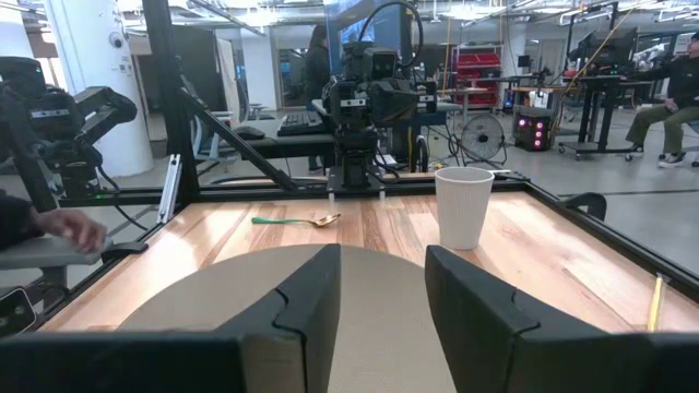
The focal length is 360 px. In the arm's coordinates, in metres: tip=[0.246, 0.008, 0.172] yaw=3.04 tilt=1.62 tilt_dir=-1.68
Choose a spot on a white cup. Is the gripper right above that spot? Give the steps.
White cup: pixel (462, 183)
Going straight down, the gripper lands: below the image
Offset right in the image ≈ 0.137 m
Offset up in the image ≈ 0.360 m
Image right, in the arm's axes = (cos(yaw), sin(yaw)) = (cos(3.04), sin(3.04)) = (-0.995, 0.101)
Image up, in the arm's axes = (-sin(yaw), cos(yaw)) = (-0.101, -0.995)
Move = offset right × image right + offset up × image up = 0.137 × (-0.995, 0.101) + 0.360 × (-0.101, -0.995) = (-0.173, -0.344) m
New position = tip + move = (0.246, 0.008) + (-0.173, -0.344) = (0.073, -0.336) m
Length of the move = √((-0.173)² + (-0.344)²) = 0.385 m
Lined up (within 0.02 m)? 0.385 ≥ 0.02, so no
